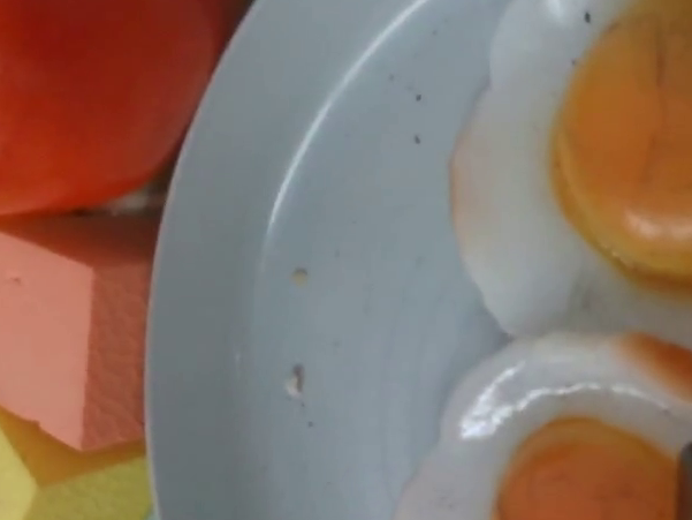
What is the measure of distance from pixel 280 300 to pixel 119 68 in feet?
0.175

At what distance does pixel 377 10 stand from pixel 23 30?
54 mm

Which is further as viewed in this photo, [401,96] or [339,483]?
[339,483]

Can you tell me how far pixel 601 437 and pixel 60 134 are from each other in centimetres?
9.4

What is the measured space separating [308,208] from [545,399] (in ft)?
0.218

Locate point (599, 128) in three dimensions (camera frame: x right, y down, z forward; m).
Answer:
(0.035, -0.018, 0.142)

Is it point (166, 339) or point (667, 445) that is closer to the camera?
point (667, 445)

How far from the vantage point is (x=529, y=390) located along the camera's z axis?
0.479 feet

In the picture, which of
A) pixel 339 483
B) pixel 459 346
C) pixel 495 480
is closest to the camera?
pixel 495 480

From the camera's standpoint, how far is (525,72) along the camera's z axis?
0.508 feet

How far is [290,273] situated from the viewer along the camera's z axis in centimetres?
19.7

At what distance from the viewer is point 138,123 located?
0.178 meters

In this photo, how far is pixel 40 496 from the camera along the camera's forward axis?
0.212 meters

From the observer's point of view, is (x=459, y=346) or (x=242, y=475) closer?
(x=459, y=346)

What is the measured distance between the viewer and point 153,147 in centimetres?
18.5

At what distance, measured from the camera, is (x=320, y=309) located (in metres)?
0.195

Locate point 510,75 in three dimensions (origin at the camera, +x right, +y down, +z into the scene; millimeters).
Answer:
(25, -28, 157)

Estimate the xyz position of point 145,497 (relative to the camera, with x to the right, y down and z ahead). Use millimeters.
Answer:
(-44, 53, 237)

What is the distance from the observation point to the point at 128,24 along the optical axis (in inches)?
6.62

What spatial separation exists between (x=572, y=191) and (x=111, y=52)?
0.074 metres

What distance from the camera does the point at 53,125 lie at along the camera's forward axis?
0.545ft

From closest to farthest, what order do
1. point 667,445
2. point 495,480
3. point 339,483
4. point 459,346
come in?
point 667,445
point 495,480
point 459,346
point 339,483
